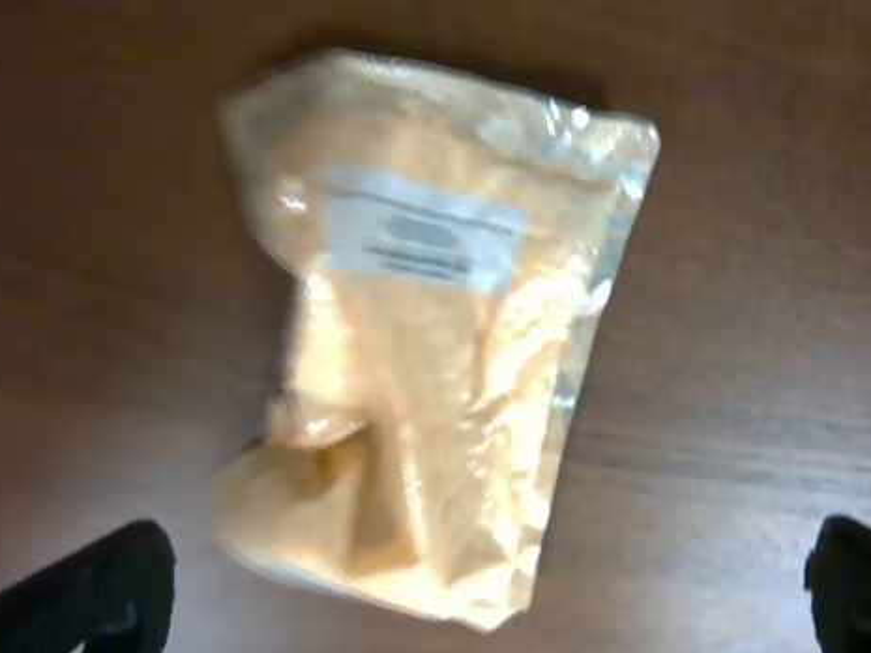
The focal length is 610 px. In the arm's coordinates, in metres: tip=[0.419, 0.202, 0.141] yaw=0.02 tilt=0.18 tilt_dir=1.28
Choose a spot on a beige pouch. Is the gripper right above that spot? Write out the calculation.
Beige pouch: pixel (442, 188)
Spot straight below the gripper: (492, 327)
Error right in the picture ≈ -0.017 m
Error up in the picture ≈ 0.049 m
Picture right, in the arm's axes = (cos(yaw), sin(yaw)) = (cos(0.02), sin(0.02)) = (1.000, 0.020)
Picture up, in the arm's axes = (-sin(yaw), cos(yaw)) = (-0.020, 1.000)
Move = error right · picture right + error up · picture up = -0.017 · (1.000, 0.020) + 0.049 · (-0.020, 1.000) = (-0.018, 0.049) m
New position = tip + move = (0.419, 0.202) + (-0.018, 0.049) = (0.401, 0.251) m
Distance to move = √((-0.018)² + 0.049²) = 0.052 m
Lined up (within 0.02 m)? 0.052 ≥ 0.02, so no
